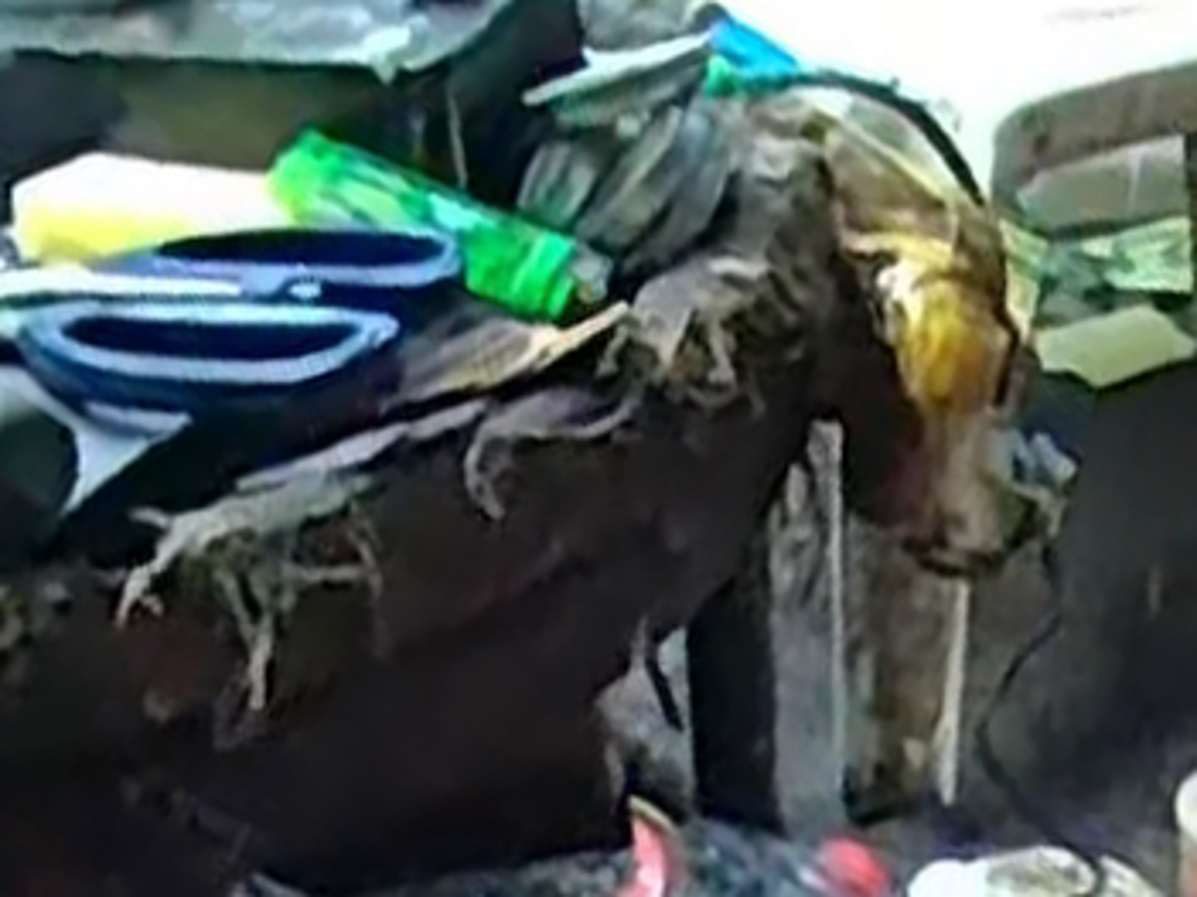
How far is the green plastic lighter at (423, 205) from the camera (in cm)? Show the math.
Opposite edges: (272, 162), (596, 297)
Real size ≈ 7.9 cm
Size in pixels = √((596 − 272)² + (297 − 162)²) = 351 px
Focal length ≈ 2520 px
Depth = focal length × real size / size in pixels = 2520 × 7.9 / 351 = 56.7 cm
